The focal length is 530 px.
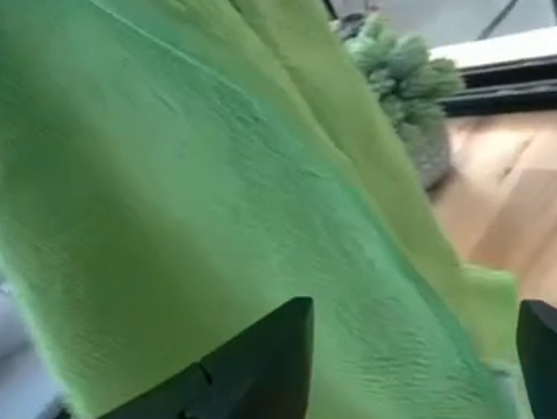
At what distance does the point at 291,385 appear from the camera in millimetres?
86

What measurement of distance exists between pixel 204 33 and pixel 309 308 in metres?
0.060

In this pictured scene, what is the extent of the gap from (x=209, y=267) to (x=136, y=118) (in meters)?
0.042

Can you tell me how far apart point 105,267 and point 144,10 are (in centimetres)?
6.7

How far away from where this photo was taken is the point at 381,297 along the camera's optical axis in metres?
0.130

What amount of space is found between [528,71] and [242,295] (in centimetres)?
46.5

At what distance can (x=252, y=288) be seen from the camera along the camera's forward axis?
5.83 inches

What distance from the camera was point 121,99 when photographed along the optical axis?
0.135 metres

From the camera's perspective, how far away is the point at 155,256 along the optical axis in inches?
5.89

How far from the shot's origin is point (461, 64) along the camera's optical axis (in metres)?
0.607

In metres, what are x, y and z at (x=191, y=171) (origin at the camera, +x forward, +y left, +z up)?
(0.137, 0.020, 0.009)

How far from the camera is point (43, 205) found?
0.470 feet

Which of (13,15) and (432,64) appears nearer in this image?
(13,15)

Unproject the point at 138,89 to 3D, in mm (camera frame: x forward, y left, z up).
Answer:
(132, 31, 28)

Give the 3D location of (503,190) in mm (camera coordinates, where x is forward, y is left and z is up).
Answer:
(396, -178, 15)

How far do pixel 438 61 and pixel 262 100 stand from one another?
328mm

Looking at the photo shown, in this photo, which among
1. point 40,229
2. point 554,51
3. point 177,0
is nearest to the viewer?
point 177,0

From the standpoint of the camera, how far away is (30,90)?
0.139 metres

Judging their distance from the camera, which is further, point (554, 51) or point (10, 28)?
point (554, 51)

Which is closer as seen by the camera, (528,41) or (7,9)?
(7,9)

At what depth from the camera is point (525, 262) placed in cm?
32.3

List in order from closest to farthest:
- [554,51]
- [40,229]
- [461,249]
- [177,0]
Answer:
[177,0] < [40,229] < [461,249] < [554,51]
